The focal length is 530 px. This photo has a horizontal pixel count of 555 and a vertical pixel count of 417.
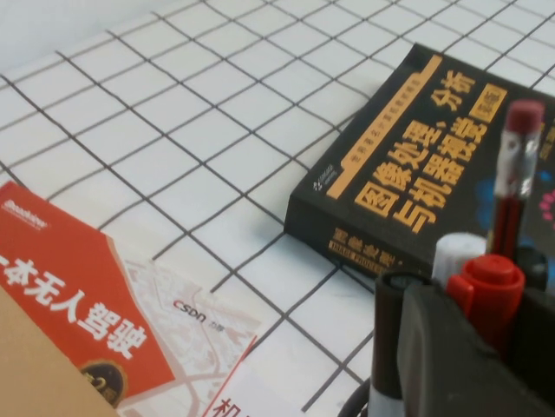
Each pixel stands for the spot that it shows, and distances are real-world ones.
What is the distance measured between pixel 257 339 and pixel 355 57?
274 millimetres

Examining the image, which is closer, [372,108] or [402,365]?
[402,365]

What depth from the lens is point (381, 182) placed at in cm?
30.1

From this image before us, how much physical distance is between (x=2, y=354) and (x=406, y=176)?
226 mm

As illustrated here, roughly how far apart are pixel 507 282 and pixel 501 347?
14 mm

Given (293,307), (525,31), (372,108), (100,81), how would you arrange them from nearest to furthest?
(293,307), (372,108), (100,81), (525,31)

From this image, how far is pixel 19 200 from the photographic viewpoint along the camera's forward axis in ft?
0.986

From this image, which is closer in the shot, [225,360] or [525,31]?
[225,360]

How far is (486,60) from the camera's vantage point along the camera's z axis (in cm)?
45.7

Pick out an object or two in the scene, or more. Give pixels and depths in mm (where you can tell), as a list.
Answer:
- black-capped marker [390, 340]
- red-capped pen [486, 279]: 106 mm

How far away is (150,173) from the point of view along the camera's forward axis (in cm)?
34.4

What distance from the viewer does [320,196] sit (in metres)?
0.291

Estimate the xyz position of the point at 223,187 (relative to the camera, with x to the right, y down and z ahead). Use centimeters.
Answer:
(-3.6, -1.7, 33.9)

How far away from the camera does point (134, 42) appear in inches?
17.46

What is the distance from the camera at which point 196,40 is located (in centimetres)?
45.0

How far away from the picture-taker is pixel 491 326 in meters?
0.111

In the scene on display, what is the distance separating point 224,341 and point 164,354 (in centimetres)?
2.8

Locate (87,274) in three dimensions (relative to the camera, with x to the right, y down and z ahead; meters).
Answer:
(-0.097, 0.031, 0.268)
